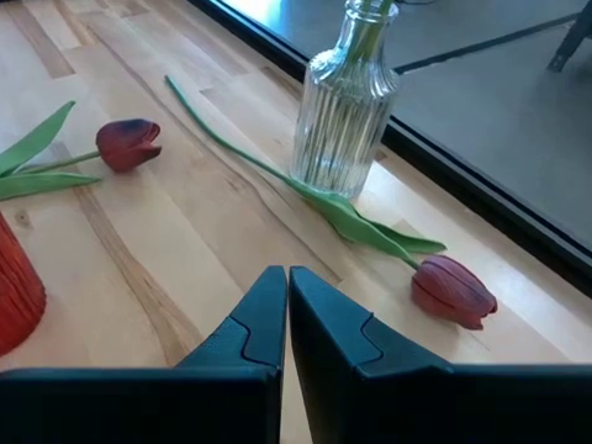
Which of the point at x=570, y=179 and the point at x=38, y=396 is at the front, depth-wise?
point at x=38, y=396
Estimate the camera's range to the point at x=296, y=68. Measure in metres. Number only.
0.406
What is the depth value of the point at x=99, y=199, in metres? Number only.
0.267
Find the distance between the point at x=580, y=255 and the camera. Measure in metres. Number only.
0.276
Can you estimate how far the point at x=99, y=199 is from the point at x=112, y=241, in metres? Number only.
0.041
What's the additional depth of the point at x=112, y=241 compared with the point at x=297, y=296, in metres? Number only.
0.158
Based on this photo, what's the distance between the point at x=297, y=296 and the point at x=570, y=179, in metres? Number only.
2.089
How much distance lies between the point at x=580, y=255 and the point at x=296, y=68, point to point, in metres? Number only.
0.287
